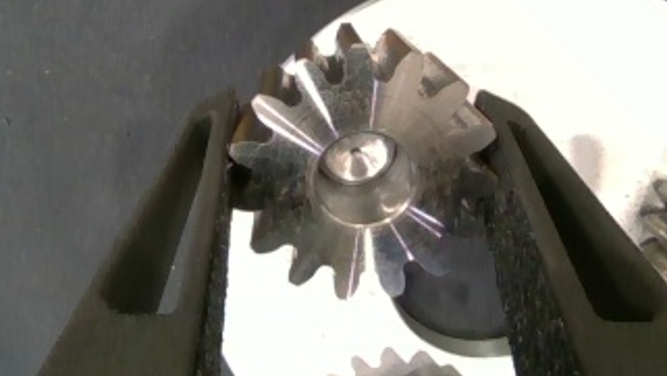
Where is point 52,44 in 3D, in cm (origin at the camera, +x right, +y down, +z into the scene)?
(-6.2, -3.1, 14.2)

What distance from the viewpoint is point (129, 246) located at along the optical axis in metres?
0.087

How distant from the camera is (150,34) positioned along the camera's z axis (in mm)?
143

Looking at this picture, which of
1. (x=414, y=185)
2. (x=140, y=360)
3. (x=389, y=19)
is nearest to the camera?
(x=140, y=360)

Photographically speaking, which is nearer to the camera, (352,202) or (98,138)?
(352,202)

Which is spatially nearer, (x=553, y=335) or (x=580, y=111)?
(x=553, y=335)

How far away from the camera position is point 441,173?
115 millimetres

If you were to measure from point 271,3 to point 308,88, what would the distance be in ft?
0.145

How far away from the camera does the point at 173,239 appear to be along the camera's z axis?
92 mm

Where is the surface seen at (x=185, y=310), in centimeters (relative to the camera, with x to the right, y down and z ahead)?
(-1.7, 1.4, 7.7)

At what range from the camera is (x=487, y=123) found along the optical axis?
11.2 cm

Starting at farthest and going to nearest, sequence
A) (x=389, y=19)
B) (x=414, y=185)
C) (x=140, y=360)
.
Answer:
1. (x=389, y=19)
2. (x=414, y=185)
3. (x=140, y=360)

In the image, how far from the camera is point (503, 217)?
10.6cm

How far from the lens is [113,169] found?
15.5cm

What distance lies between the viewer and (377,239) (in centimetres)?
11.6

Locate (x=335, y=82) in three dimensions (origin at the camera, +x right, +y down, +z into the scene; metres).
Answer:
(0.000, -0.018, 0.110)

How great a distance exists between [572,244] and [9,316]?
0.137m

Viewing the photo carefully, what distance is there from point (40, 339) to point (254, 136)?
9.8cm

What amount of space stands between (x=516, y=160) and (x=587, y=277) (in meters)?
0.020

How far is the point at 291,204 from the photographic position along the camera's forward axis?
0.373ft

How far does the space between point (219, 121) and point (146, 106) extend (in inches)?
1.71

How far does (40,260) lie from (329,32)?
0.302ft

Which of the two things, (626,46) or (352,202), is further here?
(626,46)
